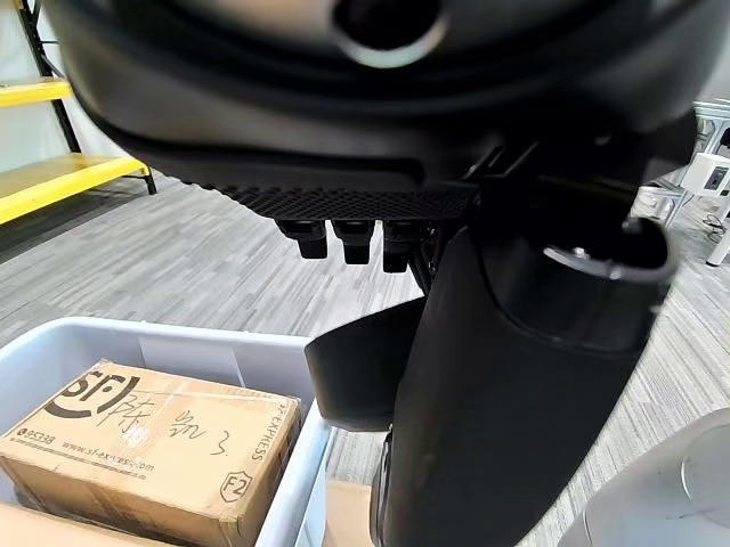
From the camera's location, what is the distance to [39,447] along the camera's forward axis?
1.168 ft

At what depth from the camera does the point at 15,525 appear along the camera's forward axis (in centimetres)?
32.0

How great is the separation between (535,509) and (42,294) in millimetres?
1616

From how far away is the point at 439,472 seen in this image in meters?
0.080

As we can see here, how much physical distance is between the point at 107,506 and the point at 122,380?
5.52 inches

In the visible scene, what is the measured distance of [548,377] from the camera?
63mm

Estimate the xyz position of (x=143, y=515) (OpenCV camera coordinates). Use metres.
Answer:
(-0.232, 0.225, 0.343)

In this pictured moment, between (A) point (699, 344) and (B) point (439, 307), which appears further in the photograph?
(A) point (699, 344)

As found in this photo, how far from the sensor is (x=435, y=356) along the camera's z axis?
77mm

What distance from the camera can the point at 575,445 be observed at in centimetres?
7.0

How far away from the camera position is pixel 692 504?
185 millimetres

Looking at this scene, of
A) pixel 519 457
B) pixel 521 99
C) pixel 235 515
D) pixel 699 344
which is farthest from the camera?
pixel 699 344

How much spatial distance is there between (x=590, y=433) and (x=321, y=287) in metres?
1.333

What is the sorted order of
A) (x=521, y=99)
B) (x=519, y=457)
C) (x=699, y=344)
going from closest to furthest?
(x=521, y=99), (x=519, y=457), (x=699, y=344)

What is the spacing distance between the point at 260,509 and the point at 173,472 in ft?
0.306

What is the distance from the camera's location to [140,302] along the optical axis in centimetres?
119.8

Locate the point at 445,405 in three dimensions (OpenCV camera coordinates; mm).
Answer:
(15, 25, 75)

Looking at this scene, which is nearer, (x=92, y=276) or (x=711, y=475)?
(x=711, y=475)

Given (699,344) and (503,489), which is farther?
(699,344)

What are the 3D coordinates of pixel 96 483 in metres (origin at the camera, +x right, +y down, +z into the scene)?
(-0.273, 0.190, 0.335)

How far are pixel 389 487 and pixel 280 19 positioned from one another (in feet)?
0.349

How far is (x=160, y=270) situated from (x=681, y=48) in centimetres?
160.7

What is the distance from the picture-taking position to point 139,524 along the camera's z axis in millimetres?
353
